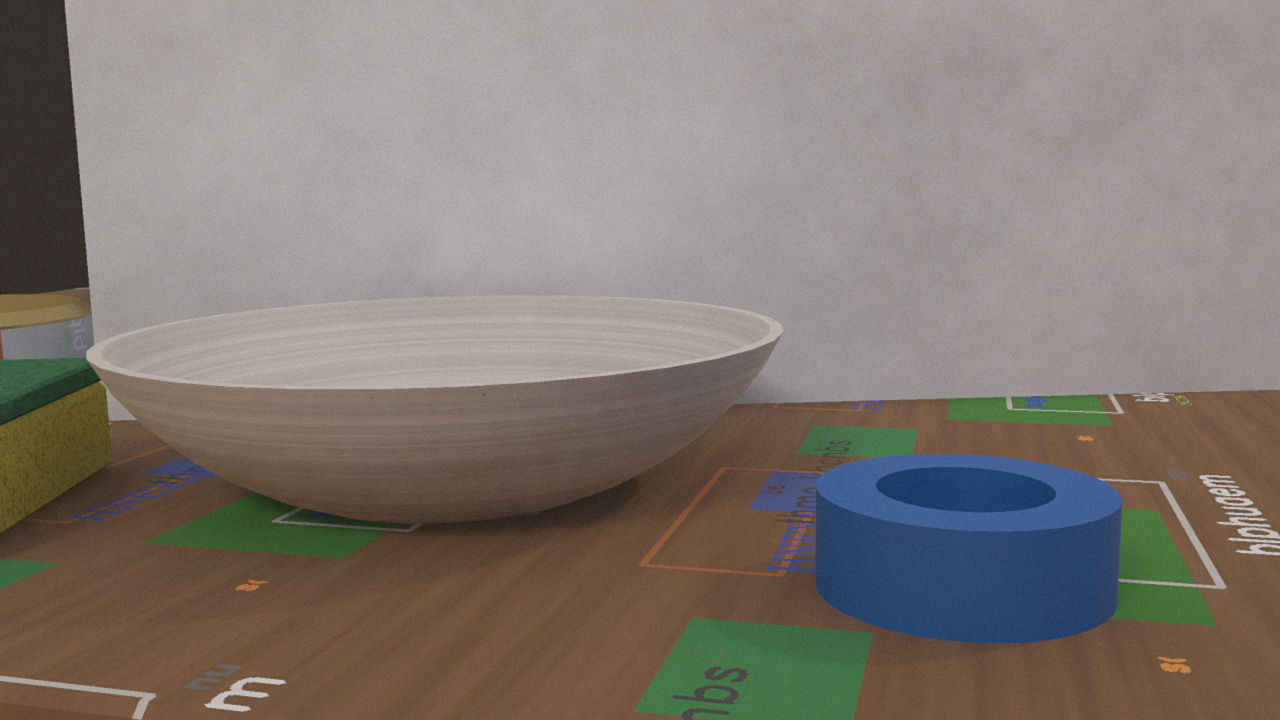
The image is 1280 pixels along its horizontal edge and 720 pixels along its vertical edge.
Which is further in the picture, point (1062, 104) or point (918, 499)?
point (1062, 104)

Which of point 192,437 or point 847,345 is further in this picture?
point 847,345

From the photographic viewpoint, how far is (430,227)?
0.389m

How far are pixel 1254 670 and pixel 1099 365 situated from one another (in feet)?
0.770

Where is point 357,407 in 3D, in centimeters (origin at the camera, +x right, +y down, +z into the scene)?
(-5.2, 0.9, 22.3)

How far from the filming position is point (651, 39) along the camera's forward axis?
1.258 ft

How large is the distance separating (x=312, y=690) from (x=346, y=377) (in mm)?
183

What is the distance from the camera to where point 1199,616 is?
0.208m

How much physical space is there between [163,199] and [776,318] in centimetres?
20.0

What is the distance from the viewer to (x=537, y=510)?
0.904 ft

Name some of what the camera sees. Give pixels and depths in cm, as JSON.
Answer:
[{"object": "bowl", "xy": [443, 426], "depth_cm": 22.7}]

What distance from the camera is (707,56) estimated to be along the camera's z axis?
0.385 metres

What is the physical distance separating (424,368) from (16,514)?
12.7cm

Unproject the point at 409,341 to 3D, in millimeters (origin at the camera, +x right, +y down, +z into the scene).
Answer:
(-71, -6, 372)

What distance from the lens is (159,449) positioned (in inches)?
13.76

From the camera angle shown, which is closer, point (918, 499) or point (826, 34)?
point (918, 499)

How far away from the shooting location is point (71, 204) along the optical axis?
72.94 inches

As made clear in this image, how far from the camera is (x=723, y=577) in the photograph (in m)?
0.232
